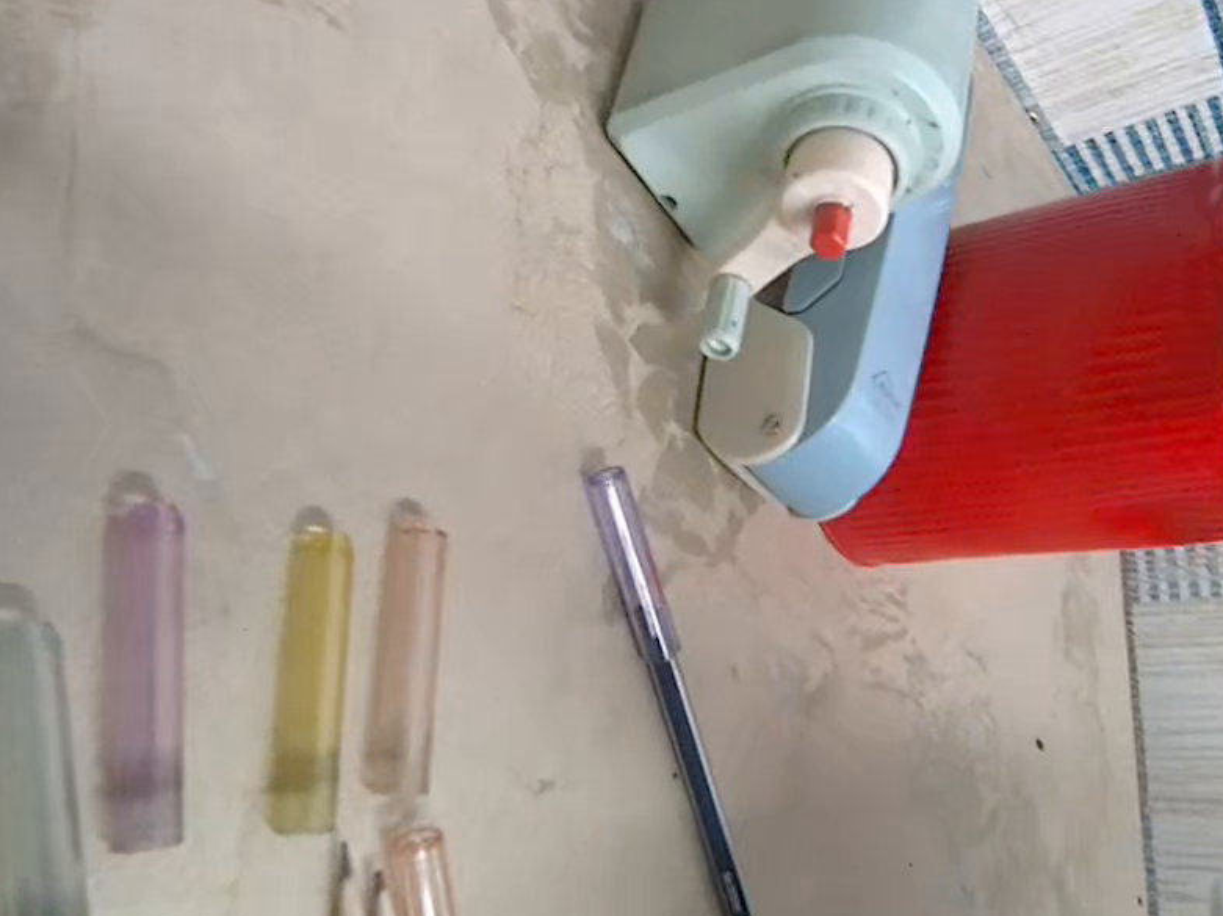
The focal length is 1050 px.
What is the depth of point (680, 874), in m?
0.26
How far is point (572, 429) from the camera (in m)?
0.25
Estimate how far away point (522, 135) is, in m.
0.25
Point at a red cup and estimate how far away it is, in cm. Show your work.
Pixel: (1123, 412)
Opposite edges: (1044, 206), (1096, 550)
Apparent size = √((1096 - 1044)² + (550 - 206)²) = 348 px
Real size ≈ 9.7 cm
Distance = focal length · real size / apparent size = 1050 · 9.7 / 348 = 29.3 cm
